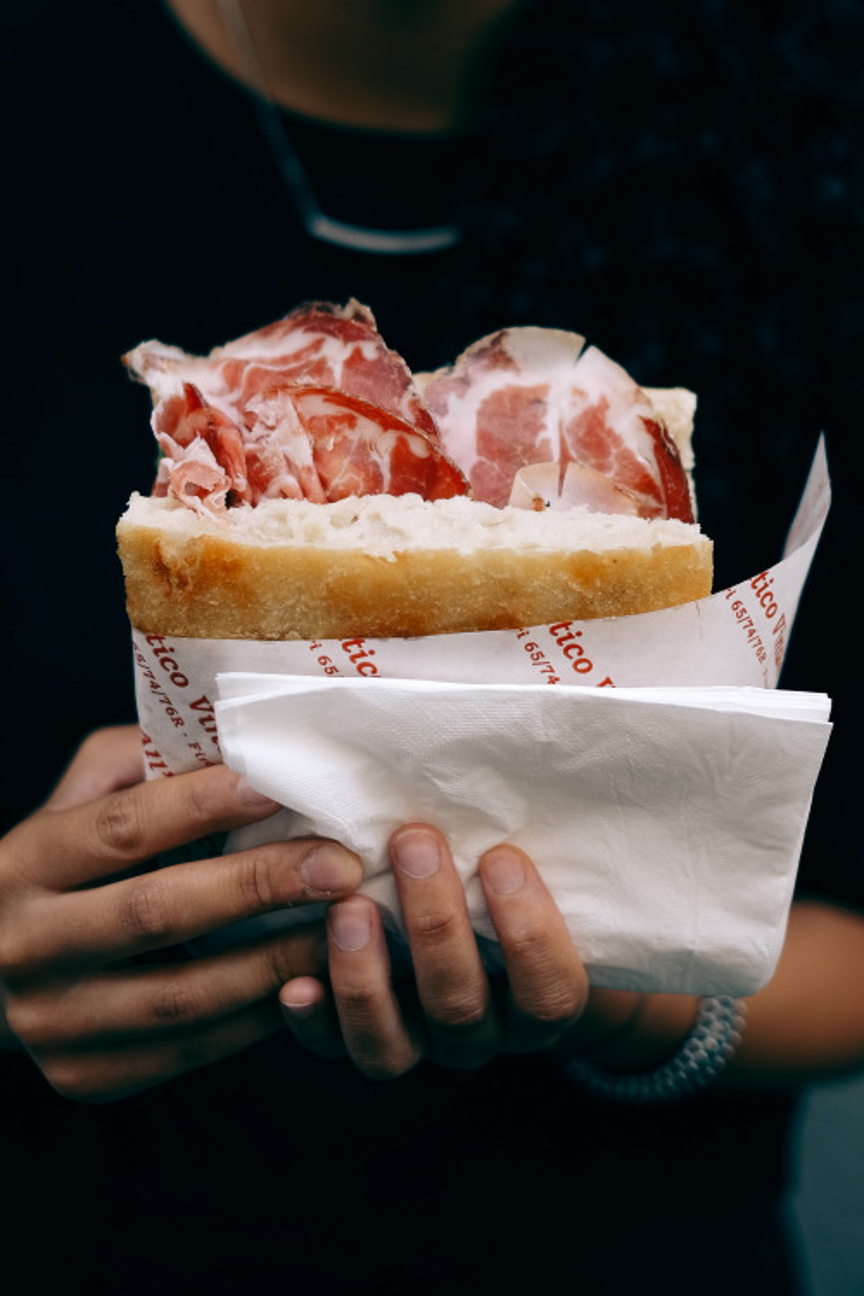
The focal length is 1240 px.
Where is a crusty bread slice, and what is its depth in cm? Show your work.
Position in the image: (398, 567)
Edges: (123, 567), (709, 562)
Apparent size = sqrt((709 - 123)^2 + (567 - 562)^2) = 586 px
Physical size: about 16.5 cm
Distance = focal length * physical size / apparent size = 1240 * 16.5 / 586 = 34.9 cm
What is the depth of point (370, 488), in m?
0.365
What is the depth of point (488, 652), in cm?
34.8
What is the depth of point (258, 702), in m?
0.324
